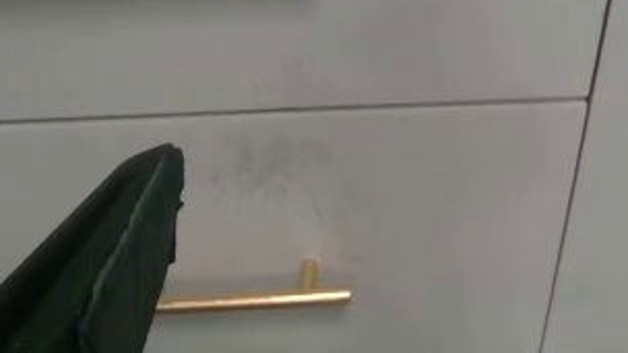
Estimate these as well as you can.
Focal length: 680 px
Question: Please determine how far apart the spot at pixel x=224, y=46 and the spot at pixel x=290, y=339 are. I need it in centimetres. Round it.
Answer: Approx. 24cm

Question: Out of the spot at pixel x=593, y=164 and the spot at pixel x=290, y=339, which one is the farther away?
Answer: The spot at pixel x=290, y=339

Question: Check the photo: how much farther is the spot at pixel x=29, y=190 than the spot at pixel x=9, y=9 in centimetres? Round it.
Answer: Approx. 8cm

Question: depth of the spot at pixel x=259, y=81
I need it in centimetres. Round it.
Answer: Approx. 36cm

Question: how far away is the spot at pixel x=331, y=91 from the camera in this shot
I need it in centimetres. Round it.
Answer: Approx. 36cm

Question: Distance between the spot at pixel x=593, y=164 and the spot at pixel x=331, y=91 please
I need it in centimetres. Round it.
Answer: Approx. 16cm

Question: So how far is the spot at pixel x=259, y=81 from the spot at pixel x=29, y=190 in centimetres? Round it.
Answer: Approx. 15cm

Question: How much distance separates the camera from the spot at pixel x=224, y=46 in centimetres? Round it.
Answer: Approx. 34cm

